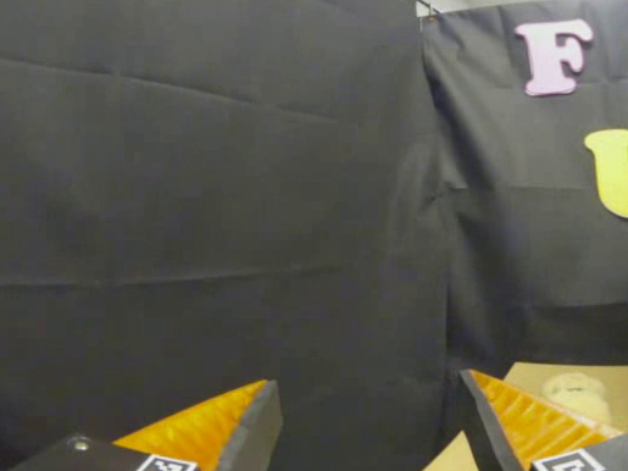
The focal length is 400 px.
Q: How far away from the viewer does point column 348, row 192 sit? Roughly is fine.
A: 95 centimeters
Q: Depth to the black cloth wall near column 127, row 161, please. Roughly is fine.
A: 60 centimeters
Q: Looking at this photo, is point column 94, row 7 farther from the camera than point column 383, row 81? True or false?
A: False
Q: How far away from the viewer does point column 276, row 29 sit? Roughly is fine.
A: 80 centimeters
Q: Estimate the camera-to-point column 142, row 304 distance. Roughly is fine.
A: 62 centimeters
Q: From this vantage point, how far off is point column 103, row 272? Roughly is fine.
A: 57 centimeters
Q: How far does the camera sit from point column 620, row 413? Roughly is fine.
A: 51 centimeters
